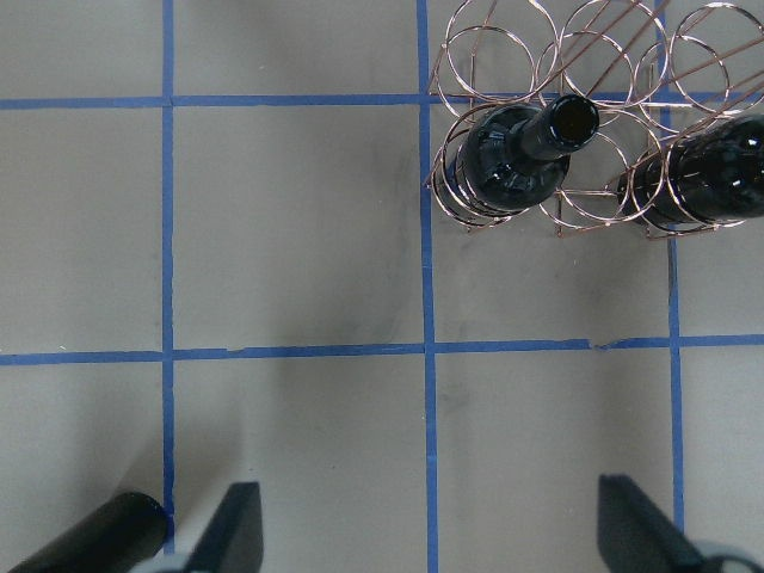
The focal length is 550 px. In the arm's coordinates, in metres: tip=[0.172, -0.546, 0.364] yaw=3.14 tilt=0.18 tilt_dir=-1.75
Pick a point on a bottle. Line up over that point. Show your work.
Bottle: at (510, 164)
Spot straight below the gripper: (387, 379)
Gap right in the image ≈ 0.074 m
Gap up in the image ≈ 0.149 m
Image right, in the arm's axes = (cos(yaw), sin(yaw)) = (cos(3.14), sin(3.14)) = (-1.000, 0.002)
Image up, in the arm's axes = (-sin(yaw), cos(yaw)) = (-0.002, -1.000)
Move = gap right × image right + gap up × image up = 0.074 × (-1.000, 0.002) + 0.149 × (-0.002, -1.000) = (-0.074, -0.149) m
Target = tip + move = (0.172, -0.546) + (-0.074, -0.149) = (0.098, -0.695) m
Length of the move = √((-0.074)² + (-0.149)²) = 0.166 m
Lined up to begin with (within 0.02 m)? 0.166 ≥ 0.02, so no
